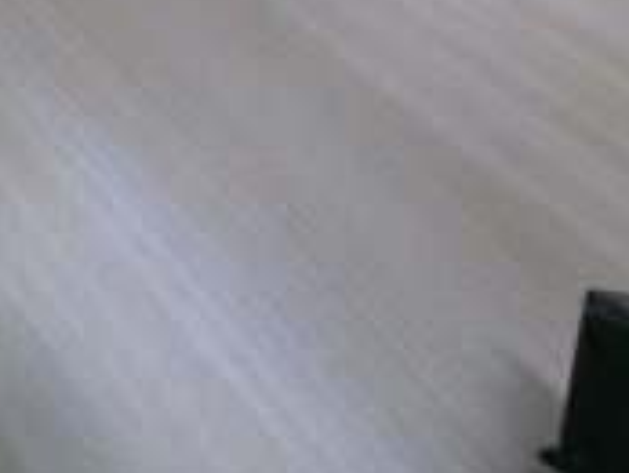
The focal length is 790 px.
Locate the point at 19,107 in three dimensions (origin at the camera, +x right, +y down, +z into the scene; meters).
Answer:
(-0.049, -0.022, 0.128)

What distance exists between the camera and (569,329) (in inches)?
4.67

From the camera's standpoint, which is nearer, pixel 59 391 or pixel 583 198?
pixel 59 391

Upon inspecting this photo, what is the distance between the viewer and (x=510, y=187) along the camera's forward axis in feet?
0.430

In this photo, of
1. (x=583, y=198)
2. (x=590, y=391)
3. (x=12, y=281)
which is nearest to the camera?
(x=590, y=391)

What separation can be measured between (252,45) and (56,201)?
0.046m

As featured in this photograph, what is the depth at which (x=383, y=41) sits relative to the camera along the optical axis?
0.474ft

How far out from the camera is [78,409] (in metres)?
0.102

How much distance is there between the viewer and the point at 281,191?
0.125 m

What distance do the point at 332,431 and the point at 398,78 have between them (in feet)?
0.210

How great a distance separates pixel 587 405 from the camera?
89 mm

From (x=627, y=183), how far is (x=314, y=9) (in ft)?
0.197

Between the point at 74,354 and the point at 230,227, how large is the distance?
0.101 feet

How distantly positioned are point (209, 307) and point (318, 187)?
0.089 feet

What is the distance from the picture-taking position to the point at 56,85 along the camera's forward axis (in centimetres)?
13.1

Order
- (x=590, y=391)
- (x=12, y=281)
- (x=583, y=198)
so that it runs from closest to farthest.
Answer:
1. (x=590, y=391)
2. (x=12, y=281)
3. (x=583, y=198)

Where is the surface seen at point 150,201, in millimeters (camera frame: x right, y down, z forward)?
(-26, -5, 121)

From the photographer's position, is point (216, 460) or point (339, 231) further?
point (339, 231)

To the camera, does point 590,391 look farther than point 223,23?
No

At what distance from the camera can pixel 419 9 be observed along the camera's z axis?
0.492 feet

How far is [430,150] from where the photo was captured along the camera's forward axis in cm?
13.3

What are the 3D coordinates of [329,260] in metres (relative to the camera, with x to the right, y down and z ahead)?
(0.002, 0.004, 0.119)

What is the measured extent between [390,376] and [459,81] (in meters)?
0.056
